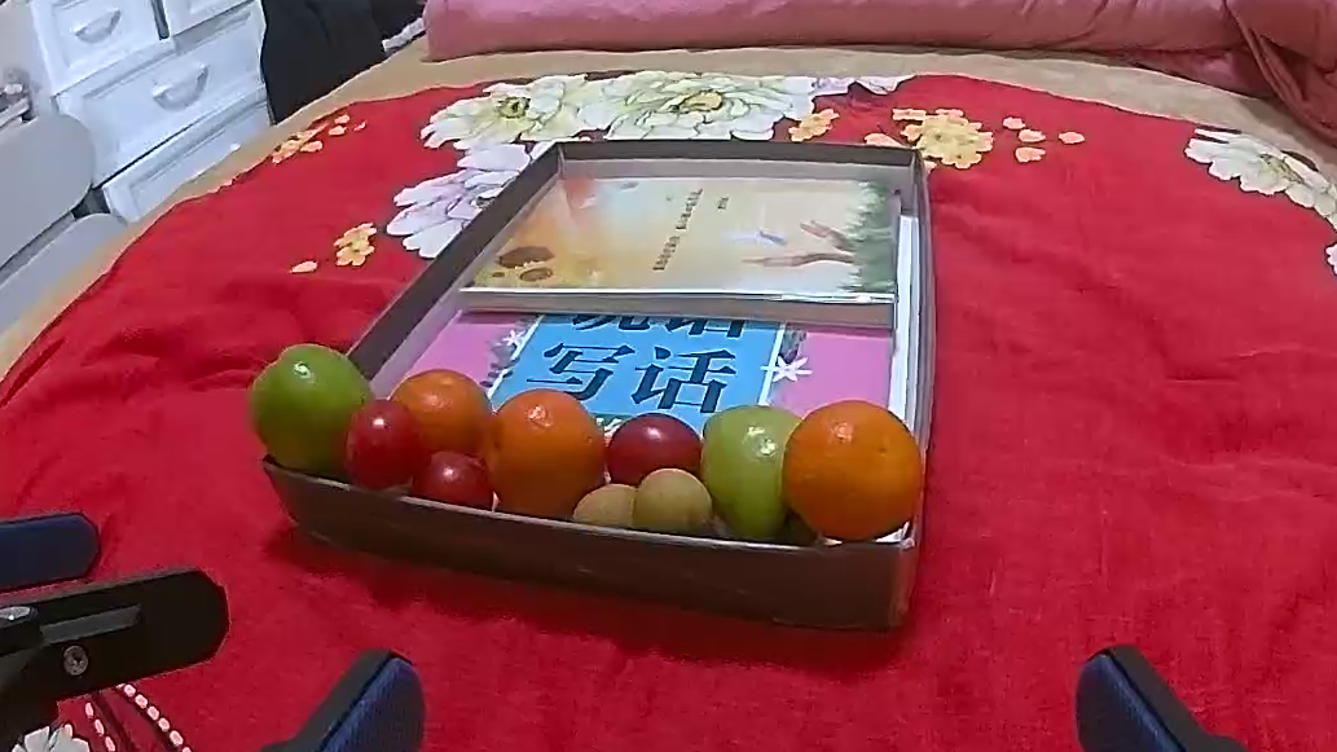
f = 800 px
Please check if the orange at (853, 461)'s width goes beyond 2 inches. Format: JSON Answer: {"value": false}
What is the Euclidean distance between the green apple at (307, 398) and the orange at (853, 461)? In inches, please. Format: JSON Answer: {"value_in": 6.8}
How far into the scene is the green apple at (307, 398), counting from the camera? In inches, please. Format: JSON Answer: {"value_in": 9.0}
